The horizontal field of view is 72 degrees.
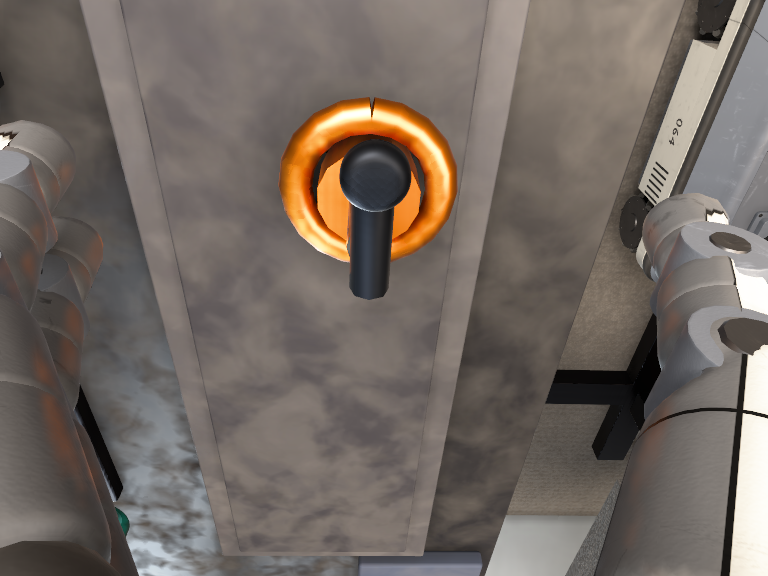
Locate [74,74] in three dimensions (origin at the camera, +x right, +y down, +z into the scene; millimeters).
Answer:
(-156, -108, 267)

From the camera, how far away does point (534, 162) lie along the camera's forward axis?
301 mm

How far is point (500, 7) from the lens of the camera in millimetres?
237

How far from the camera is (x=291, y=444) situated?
16.16 inches

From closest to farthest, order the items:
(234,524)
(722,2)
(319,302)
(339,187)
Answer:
(339,187), (319,302), (234,524), (722,2)

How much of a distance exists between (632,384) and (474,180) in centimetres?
125.8

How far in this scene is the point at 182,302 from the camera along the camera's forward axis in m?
0.332

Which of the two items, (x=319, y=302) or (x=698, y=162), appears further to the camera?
(x=698, y=162)

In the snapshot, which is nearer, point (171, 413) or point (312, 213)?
point (312, 213)

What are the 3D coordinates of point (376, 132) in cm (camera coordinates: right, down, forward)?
(-0.3, -6.8, 23.1)

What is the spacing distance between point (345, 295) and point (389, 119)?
127 millimetres

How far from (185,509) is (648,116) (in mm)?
1044

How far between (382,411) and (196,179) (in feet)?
0.689

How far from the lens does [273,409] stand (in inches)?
15.18

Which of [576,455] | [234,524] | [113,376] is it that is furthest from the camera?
[576,455]

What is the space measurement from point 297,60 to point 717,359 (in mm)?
220

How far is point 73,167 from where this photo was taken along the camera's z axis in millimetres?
115

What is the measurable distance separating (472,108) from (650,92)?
0.101 meters

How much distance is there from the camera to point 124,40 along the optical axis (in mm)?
241

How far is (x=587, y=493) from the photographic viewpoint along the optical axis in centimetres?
182.8

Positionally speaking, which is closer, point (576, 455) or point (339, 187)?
point (339, 187)

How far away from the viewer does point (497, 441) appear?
0.453 meters

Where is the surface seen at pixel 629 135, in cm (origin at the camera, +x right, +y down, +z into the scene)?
(13.6, -8.4, 29.3)
